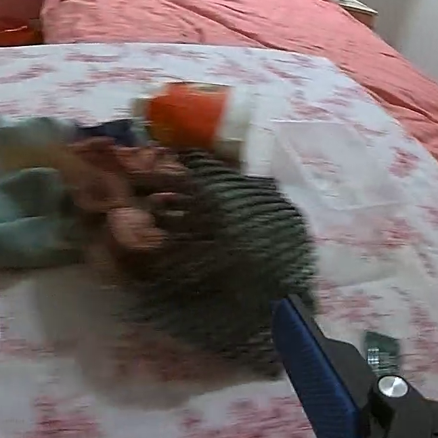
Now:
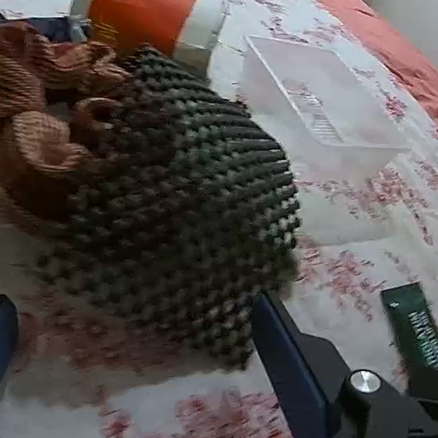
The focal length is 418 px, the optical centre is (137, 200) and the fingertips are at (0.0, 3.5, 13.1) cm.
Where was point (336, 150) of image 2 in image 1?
[347, 212]
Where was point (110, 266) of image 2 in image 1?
[181, 310]
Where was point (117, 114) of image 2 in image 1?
[178, 204]
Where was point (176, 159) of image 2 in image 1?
[222, 234]
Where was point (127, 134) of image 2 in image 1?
[187, 219]
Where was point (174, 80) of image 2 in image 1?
[216, 176]
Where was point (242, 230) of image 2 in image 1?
[273, 280]
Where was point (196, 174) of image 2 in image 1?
[238, 243]
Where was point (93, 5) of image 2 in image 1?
[150, 108]
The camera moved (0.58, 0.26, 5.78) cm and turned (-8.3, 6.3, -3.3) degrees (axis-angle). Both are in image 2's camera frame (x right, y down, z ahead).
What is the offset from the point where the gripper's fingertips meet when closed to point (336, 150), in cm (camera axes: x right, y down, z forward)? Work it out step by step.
Match in image 1: (347, 212)
Lens distortion: too large to triangulate
Depth by eye ≈ 17.8 cm
Right of the camera ≈ 9.2 cm
Down from the camera ≈ -2.3 cm
From the fingertips = (right, down, depth) - fingertips = (9.2, -2.3, 17.8) - (0.0, 3.5, 13.1) = (9.2, -5.8, 4.7) cm
Between the fingers? no
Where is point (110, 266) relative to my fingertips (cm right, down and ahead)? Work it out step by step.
Match in image 1: (181, 310)
Lens distortion: too large to triangulate
Depth by eye ≈ 11.8 cm
Right of the camera = (x - centre x) · depth / focal length = (110 - 137) · 11.8 / 418 = -0.8 cm
Down from the camera = (y - centre y) · depth / focal length = (266 - 200) · 11.8 / 418 = 1.9 cm
From the fingertips = (right, down, depth) - fingertips = (-0.8, 1.9, 11.8) - (0.0, 3.5, 13.1) = (-0.8, -1.6, -1.3) cm
Between the fingers? no
